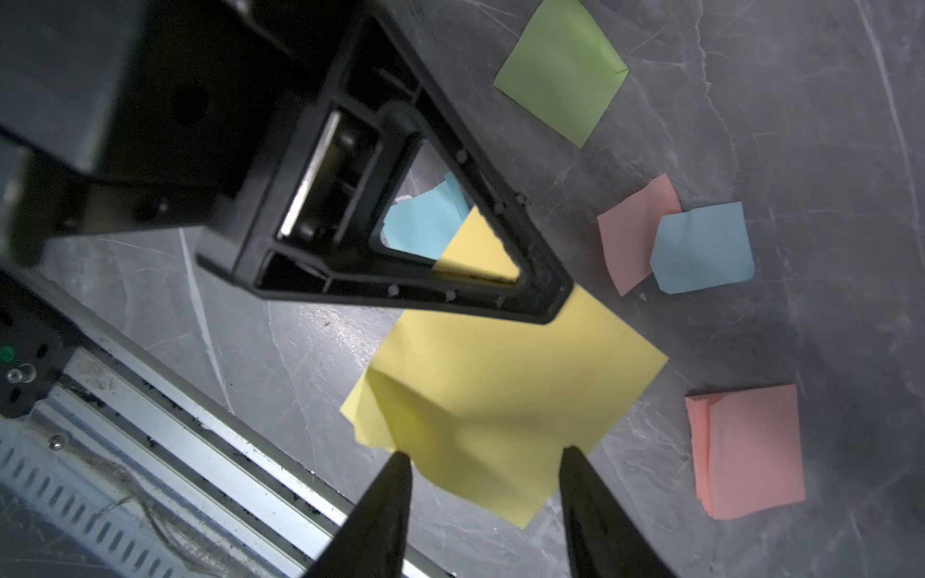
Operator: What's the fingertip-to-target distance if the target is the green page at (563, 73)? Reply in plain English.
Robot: The distance from the fingertips to the green page at (563, 73) is 23.1 centimeters.
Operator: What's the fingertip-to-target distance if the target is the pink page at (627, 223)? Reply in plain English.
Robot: The distance from the fingertips to the pink page at (627, 223) is 18.6 centimeters.
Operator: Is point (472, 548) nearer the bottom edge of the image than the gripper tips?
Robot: Yes.
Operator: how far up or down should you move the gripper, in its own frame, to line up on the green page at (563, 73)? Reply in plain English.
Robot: The gripper's vertical error to the green page at (563, 73), expressed in its own frame, is 10.8 centimeters up.
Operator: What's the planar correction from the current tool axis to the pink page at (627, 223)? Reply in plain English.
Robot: The in-plane displacement from the gripper axis to the pink page at (627, 223) amounts to 10.1 centimeters right and 2.2 centimeters up.
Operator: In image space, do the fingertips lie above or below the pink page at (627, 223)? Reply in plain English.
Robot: In the frame, the fingertips are below the pink page at (627, 223).
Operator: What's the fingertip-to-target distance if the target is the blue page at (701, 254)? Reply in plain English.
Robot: The distance from the fingertips to the blue page at (701, 254) is 20.7 centimeters.
